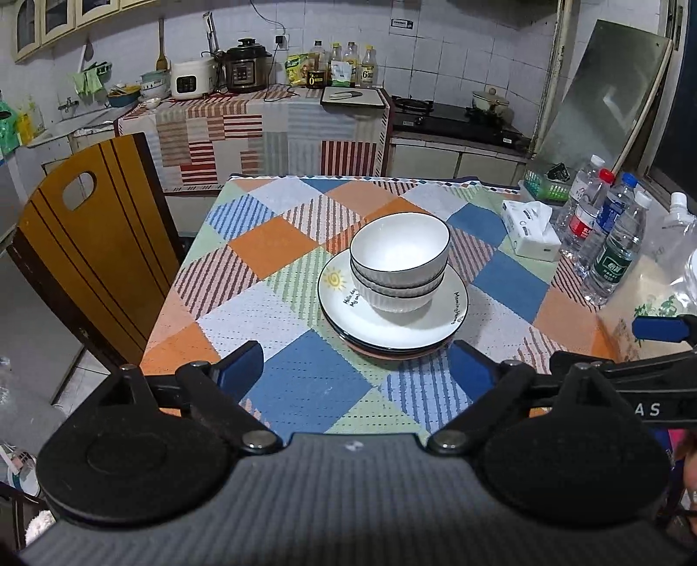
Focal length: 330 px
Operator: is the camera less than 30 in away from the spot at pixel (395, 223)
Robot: yep
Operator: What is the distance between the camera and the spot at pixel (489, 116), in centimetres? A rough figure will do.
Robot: 147 cm
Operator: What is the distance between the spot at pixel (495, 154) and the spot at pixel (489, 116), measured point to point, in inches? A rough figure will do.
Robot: 9 in
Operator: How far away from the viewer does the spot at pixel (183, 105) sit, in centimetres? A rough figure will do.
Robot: 126 cm
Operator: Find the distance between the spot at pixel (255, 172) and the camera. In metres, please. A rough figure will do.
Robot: 1.47 m
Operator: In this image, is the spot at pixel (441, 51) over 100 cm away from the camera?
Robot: yep
